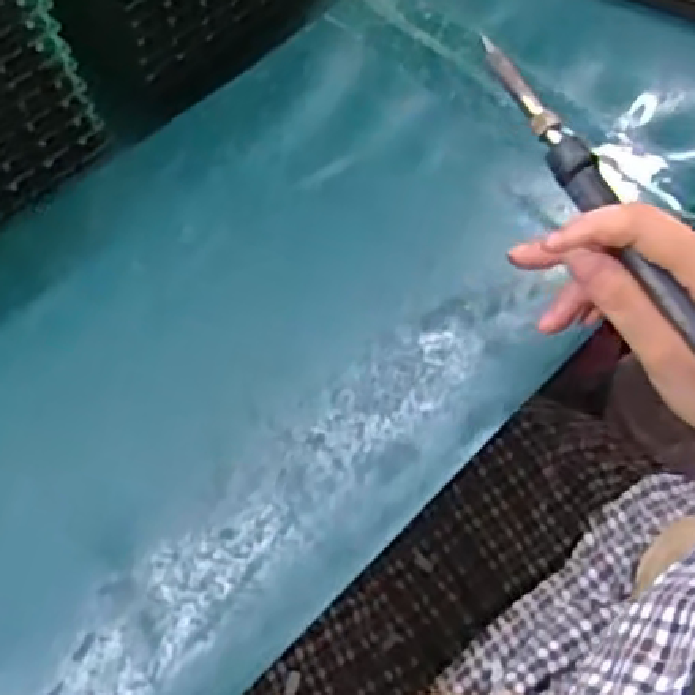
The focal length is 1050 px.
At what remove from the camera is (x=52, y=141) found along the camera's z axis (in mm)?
553

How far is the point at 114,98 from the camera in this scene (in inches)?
22.48

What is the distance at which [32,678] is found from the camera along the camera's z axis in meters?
0.441

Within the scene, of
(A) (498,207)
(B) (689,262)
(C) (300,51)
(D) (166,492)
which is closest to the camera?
(B) (689,262)

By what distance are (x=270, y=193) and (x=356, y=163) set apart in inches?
1.88

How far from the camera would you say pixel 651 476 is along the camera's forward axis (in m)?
0.599

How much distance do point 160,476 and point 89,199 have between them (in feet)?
0.520

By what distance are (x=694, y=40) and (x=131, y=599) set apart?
0.430 m

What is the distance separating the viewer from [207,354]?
1.654 feet

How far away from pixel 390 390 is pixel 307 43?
0.228 meters

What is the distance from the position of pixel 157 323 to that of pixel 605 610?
0.843 feet

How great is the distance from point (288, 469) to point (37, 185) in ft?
0.677

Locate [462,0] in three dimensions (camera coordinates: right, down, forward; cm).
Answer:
(6.9, -21.1, 62.1)

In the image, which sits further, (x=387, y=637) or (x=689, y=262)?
(x=387, y=637)

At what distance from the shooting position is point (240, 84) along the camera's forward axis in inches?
23.43

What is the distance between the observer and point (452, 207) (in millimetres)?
541

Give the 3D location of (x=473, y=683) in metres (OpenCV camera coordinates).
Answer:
(0.063, 0.163, 0.534)

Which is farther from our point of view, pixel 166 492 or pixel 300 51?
pixel 300 51

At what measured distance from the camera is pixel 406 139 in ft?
1.843

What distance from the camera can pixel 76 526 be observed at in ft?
1.530

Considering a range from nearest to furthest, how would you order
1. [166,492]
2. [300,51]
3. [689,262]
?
1. [689,262]
2. [166,492]
3. [300,51]

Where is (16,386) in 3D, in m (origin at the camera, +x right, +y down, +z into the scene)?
(-0.149, 0.016, 0.499)

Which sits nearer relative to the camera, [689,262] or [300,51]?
[689,262]
